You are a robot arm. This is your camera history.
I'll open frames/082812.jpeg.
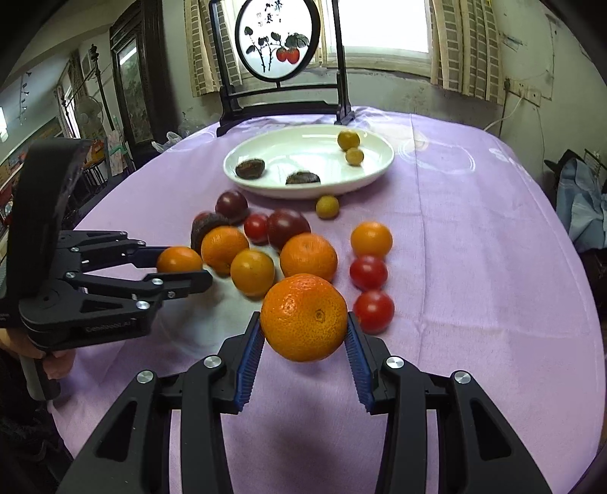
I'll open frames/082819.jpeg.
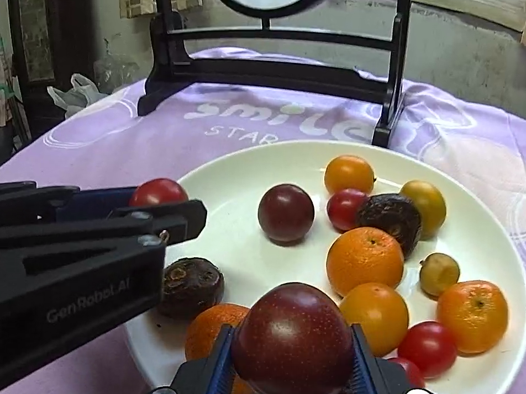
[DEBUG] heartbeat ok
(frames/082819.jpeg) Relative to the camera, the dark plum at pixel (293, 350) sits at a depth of 9.2 centimetres.
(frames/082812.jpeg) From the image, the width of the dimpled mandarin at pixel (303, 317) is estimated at 4.1 centimetres.
